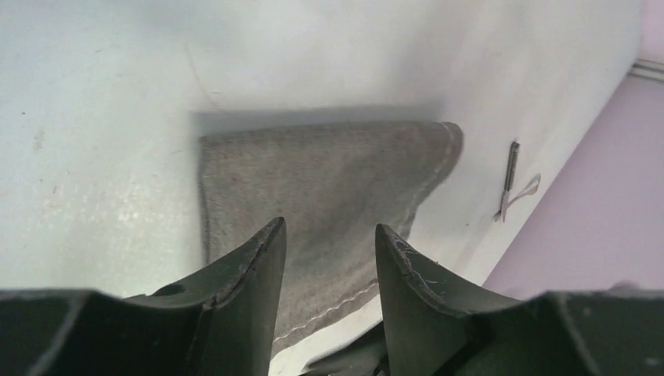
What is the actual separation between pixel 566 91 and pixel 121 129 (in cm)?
62.7

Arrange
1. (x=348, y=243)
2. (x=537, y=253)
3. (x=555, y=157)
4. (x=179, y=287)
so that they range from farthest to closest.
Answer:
(x=537, y=253) → (x=555, y=157) → (x=348, y=243) → (x=179, y=287)

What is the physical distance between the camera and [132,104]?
0.162 metres

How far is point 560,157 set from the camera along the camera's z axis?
2.375 feet

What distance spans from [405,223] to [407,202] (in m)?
0.039

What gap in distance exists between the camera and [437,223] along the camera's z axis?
1.569 feet

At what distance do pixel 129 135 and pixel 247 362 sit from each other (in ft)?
0.451

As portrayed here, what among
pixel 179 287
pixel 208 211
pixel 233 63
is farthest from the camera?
pixel 208 211

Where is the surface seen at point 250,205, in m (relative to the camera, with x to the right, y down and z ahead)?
(-0.059, 0.011, 0.236)

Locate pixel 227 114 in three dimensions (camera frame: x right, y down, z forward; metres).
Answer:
(-0.062, -0.043, 0.195)

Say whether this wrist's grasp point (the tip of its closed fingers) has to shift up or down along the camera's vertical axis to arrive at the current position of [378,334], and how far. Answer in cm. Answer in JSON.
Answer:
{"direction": "down", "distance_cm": 10.3}

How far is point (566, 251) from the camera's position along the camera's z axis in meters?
0.791

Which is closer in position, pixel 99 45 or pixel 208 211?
pixel 99 45

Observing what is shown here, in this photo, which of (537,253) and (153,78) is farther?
(537,253)

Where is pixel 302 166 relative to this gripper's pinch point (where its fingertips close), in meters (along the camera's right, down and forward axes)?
(-0.021, -0.035, 0.095)

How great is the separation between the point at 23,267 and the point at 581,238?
95.6 cm

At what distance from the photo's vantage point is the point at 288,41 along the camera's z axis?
0.195m

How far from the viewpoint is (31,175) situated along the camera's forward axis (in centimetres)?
15.1

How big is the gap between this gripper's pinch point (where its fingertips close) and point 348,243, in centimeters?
19.4

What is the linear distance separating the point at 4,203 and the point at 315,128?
0.170 meters

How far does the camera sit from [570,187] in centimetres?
80.3

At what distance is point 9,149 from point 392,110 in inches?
9.58

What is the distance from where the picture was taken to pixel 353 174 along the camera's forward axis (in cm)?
28.3

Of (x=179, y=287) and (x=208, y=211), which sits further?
(x=208, y=211)

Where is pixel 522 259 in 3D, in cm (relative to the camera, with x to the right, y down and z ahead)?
(48.0, 17.8, 84.9)

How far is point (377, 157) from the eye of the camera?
0.946ft

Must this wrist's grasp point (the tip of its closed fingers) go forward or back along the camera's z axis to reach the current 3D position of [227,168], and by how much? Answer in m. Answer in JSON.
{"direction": "forward", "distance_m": 0.059}
